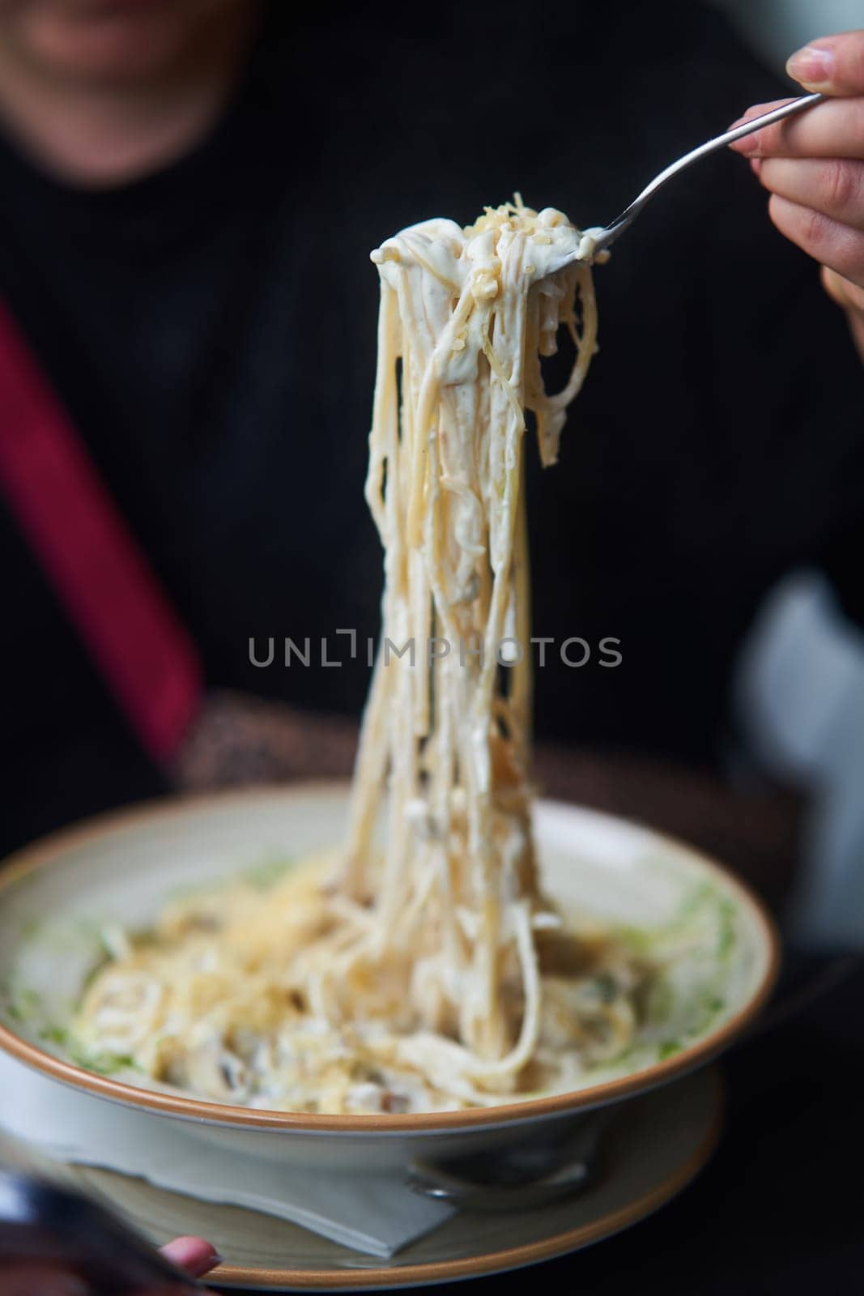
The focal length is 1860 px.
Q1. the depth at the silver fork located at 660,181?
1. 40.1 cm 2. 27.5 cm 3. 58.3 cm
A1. 3. 58.3 cm

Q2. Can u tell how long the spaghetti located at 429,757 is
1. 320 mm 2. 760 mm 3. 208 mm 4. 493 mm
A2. 1. 320 mm

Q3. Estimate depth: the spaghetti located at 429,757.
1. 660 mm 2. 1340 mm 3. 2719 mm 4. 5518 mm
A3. 1. 660 mm

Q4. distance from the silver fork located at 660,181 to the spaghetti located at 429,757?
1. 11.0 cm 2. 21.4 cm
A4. 2. 21.4 cm

